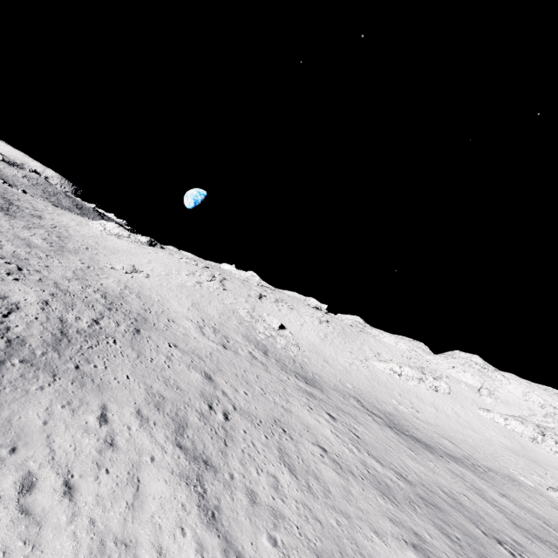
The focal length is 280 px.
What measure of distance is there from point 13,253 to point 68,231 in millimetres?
20863

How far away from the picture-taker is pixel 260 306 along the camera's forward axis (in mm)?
45844

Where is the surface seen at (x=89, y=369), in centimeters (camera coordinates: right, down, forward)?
(-928, 441, 1365)

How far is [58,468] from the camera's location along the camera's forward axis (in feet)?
28.1

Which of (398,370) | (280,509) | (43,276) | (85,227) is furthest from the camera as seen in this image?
(85,227)

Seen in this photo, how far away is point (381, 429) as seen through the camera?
80.8 ft

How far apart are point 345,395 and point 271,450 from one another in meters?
18.5

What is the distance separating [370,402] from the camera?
106 feet

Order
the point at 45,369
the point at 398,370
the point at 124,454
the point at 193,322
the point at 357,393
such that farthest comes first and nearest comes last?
the point at 398,370 > the point at 357,393 > the point at 193,322 > the point at 45,369 > the point at 124,454

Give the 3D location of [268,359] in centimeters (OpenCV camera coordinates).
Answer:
(-107, 861, 2978)

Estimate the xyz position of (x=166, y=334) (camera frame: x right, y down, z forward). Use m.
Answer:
(-9.20, 4.51, 22.73)

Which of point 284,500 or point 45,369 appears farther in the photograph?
point 45,369

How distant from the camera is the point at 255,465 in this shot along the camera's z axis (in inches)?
502

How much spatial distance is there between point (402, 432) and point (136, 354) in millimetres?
24979

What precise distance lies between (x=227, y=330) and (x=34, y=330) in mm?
20121

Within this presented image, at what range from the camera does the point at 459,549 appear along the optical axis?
1274 centimetres

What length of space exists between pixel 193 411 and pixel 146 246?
49.4 metres

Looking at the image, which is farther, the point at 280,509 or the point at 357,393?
the point at 357,393

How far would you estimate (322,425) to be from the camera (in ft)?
63.5

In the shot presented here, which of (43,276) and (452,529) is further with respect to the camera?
(43,276)

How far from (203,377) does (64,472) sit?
391 inches

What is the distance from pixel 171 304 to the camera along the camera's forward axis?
33.0 m

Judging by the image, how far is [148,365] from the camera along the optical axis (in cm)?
1653
